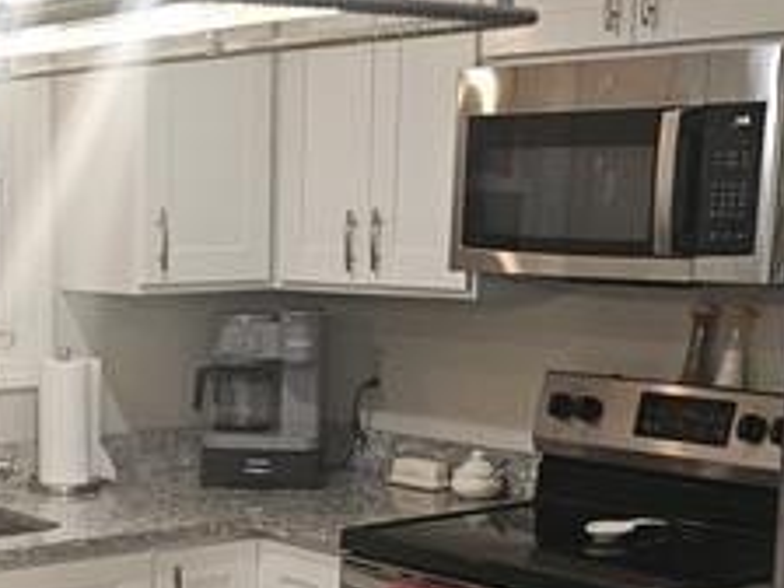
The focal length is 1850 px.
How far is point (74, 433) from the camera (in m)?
4.430
